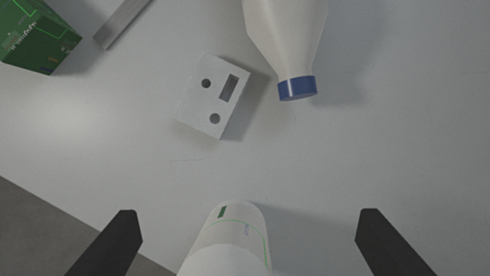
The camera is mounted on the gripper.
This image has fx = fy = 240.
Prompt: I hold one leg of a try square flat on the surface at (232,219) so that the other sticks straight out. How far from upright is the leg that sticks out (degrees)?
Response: 90°.

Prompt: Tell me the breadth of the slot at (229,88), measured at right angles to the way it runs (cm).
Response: 0.9cm.

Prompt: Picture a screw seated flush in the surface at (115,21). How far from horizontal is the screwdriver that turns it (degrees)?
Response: 90°.

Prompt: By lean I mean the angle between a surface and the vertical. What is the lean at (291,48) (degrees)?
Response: 62°.

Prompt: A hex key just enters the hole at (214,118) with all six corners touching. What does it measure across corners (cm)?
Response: 1.0cm.

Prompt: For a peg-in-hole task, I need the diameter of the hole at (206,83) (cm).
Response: 0.9cm.

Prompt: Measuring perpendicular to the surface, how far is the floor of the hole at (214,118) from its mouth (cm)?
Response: 0.7cm.

